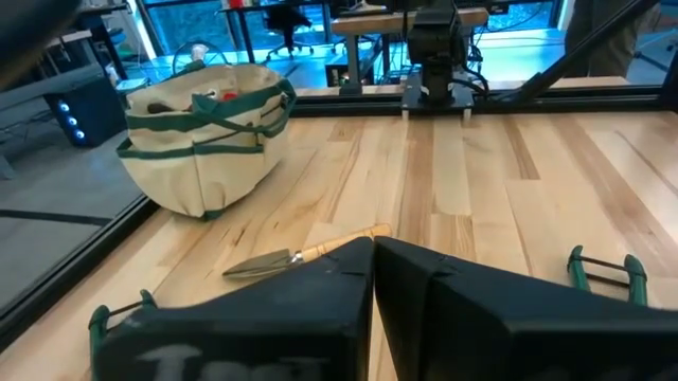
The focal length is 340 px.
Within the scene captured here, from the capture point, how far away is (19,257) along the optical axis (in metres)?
1.79

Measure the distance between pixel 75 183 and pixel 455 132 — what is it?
9.192ft

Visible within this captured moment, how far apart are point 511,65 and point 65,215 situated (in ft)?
11.80

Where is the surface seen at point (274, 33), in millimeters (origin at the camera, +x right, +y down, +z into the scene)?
(-786, -1908, 4056)

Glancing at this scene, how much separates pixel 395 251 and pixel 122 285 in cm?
36.4

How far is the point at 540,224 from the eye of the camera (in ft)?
1.16

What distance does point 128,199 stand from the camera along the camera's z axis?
2.17 metres

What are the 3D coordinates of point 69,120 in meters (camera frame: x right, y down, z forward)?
(-2.240, -0.609, 2.798)

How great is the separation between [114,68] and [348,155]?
4399 millimetres

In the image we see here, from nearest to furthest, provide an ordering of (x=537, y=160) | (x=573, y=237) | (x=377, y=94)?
(x=573, y=237)
(x=537, y=160)
(x=377, y=94)

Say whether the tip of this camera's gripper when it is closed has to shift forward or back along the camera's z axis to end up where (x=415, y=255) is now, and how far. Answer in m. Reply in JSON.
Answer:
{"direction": "back", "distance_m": 0.029}

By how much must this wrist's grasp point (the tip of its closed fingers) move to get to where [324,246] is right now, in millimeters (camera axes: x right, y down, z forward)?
(-27, 34, 240)

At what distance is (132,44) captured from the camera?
4.45 m

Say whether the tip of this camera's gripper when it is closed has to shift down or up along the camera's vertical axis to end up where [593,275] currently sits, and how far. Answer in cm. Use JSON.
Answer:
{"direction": "down", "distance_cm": 5.1}

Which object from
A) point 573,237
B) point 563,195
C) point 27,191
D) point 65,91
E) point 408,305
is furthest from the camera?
point 65,91

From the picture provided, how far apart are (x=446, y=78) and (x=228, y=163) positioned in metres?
0.40

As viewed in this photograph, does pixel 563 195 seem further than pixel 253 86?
No

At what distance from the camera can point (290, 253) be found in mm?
359

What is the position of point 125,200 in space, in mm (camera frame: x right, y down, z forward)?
(-1368, 42, 2161)

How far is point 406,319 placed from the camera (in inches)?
2.70

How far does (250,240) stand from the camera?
1.262 ft

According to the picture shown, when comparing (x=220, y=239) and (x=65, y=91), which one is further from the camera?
(x=65, y=91)

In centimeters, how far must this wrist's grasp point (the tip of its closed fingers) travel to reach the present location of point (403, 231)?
26.7

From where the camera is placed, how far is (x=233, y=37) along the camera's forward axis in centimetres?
423.3

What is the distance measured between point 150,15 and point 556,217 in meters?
5.38

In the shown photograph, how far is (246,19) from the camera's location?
403.5 cm
